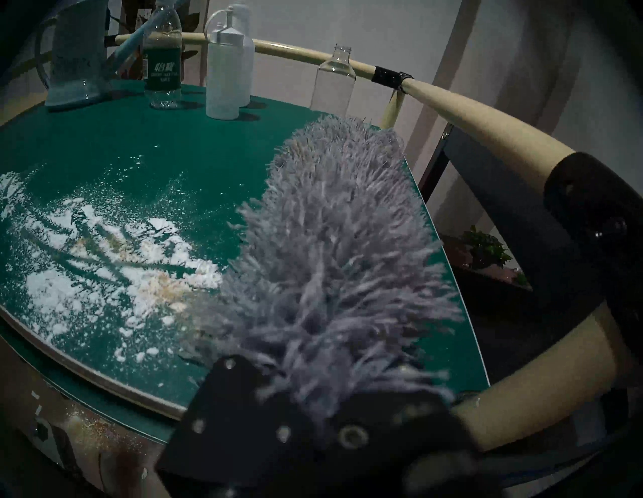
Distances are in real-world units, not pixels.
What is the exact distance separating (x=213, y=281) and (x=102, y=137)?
0.907 feet

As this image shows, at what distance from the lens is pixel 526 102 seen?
1.202 m

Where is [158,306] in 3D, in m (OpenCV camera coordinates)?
(-0.083, 0.030, 0.119)

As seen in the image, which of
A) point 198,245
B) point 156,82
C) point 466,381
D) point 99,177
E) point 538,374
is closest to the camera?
point 538,374

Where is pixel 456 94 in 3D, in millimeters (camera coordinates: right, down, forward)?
(135, -150, 212)

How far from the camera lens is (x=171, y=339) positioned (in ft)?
0.357

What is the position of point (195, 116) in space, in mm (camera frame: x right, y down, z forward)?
(-189, -204, 350)

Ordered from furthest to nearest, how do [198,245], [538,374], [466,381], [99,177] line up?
1. [99,177]
2. [198,245]
3. [466,381]
4. [538,374]

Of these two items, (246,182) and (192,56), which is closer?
(246,182)

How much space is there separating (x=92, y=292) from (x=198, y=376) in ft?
0.256

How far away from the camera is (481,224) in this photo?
168.4cm

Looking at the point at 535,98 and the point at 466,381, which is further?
the point at 535,98

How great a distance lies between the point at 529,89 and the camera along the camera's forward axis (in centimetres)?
114.9

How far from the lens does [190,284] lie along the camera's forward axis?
0.441 feet

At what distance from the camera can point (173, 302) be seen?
0.123 meters

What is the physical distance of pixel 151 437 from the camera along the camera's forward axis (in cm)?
8.1

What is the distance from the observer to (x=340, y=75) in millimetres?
344

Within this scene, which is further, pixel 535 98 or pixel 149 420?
pixel 535 98

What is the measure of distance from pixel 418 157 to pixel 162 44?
1.539 metres

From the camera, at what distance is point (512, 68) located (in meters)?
1.108

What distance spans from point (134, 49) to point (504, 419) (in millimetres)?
658

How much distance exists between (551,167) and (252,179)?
0.227 meters
